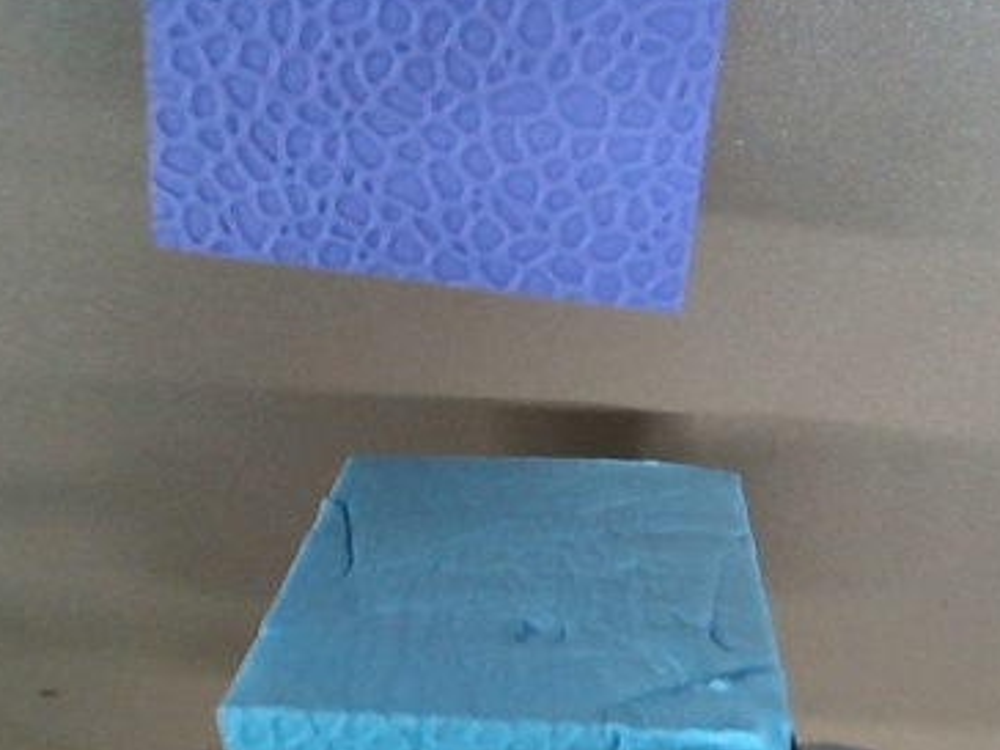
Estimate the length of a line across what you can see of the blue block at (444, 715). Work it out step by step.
Actual size ≈ 5.8 cm
Edge pixels: (221, 715), (787, 715)
Size in the image = 787 − 221 = 566 px
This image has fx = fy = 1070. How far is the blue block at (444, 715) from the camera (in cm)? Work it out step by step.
Distance from the camera = focal length × actual size ÷ size in the image = 1070 × 5.8 ÷ 566 = 11.0 cm
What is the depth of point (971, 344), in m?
0.183
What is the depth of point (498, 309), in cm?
18.6
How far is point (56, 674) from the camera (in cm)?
22.0
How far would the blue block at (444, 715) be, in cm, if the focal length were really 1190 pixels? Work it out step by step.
Distance from the camera = focal length × actual size ÷ size in the image = 1190 × 5.8 ÷ 566 = 12.2 cm
